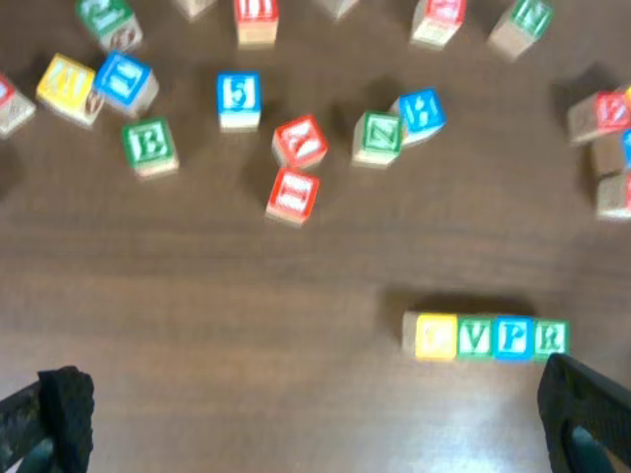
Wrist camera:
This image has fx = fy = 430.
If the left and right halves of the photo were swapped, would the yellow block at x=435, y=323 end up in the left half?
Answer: yes
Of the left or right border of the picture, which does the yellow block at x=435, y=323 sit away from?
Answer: left
